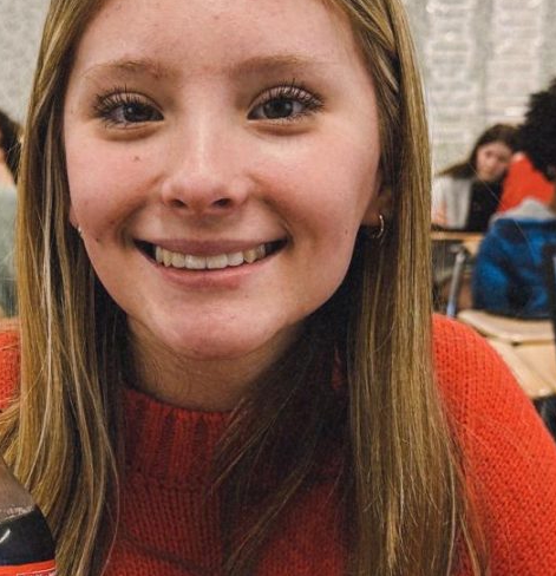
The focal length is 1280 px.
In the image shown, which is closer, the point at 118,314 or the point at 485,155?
the point at 118,314

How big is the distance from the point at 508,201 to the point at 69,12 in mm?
4644

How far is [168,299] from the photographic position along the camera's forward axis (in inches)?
33.5

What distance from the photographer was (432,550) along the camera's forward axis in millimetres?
930

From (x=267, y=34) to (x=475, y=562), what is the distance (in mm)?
409

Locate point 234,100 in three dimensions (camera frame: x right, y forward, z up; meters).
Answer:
(-0.03, 0.84, 0.12)

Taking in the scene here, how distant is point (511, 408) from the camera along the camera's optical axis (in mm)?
1034

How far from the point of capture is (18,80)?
271 inches

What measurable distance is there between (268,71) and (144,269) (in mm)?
152

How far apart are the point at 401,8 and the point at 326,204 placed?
0.57 ft

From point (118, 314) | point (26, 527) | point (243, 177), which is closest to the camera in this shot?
point (26, 527)

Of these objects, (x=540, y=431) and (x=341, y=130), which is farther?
(x=540, y=431)

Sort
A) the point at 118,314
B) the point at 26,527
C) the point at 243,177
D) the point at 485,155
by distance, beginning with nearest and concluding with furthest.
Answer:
the point at 26,527 < the point at 243,177 < the point at 118,314 < the point at 485,155

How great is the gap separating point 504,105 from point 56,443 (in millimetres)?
6539

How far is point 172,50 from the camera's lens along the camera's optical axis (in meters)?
0.83

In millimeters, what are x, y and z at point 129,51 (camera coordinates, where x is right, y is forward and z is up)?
(-97, 840, 153)

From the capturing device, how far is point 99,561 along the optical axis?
920 mm

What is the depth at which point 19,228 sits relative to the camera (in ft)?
3.18

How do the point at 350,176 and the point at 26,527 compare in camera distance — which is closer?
the point at 26,527

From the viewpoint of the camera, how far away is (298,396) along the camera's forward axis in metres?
0.98

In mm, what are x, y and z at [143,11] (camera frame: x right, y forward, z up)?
(-88, 847, 179)

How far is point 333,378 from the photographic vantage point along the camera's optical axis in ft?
3.33

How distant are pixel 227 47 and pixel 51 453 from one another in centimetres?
31
